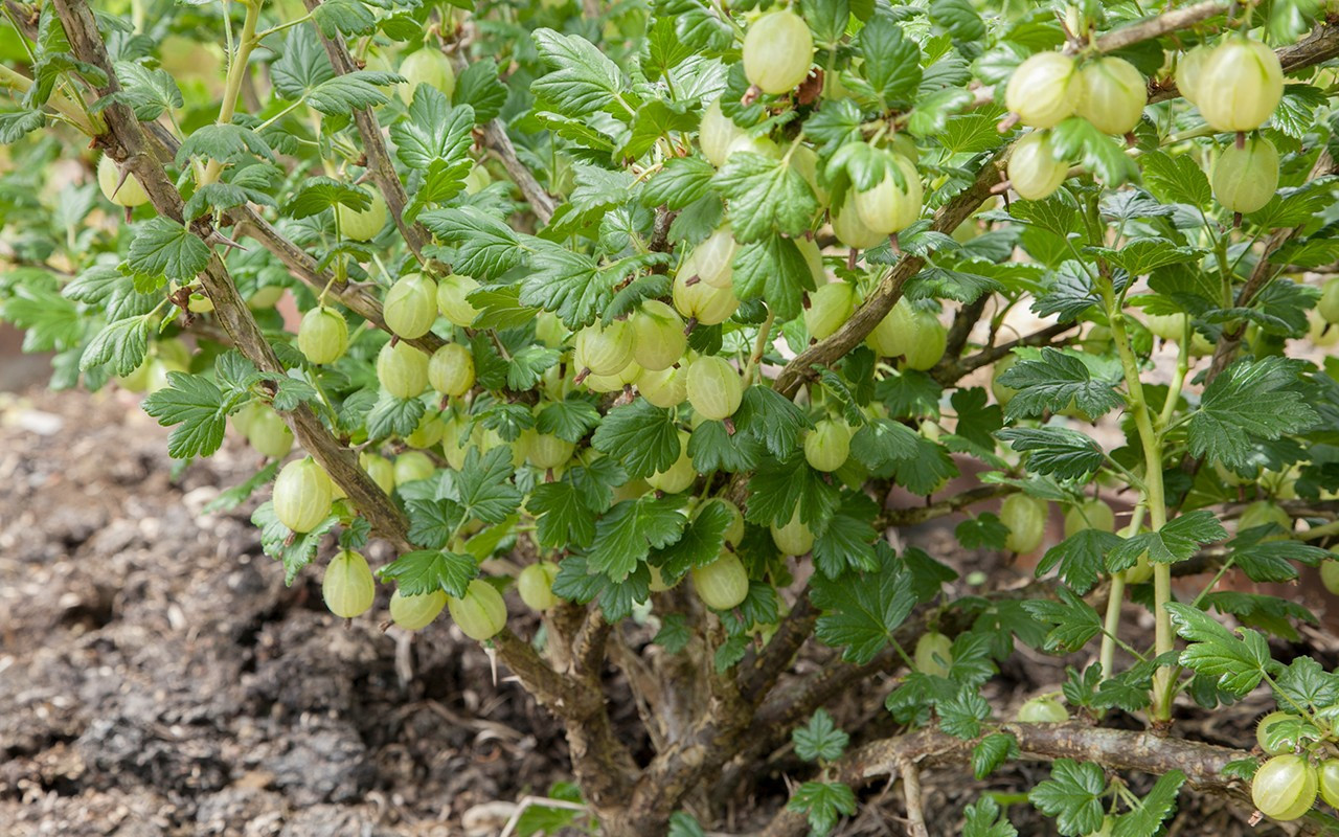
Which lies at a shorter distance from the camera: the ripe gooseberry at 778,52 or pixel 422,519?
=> The ripe gooseberry at 778,52.
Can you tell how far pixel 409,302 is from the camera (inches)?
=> 23.3 inches.
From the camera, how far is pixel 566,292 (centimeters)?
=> 51.2 centimeters.
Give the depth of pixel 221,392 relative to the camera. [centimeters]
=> 57.7 centimeters.
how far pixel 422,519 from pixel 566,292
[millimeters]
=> 155 millimeters.
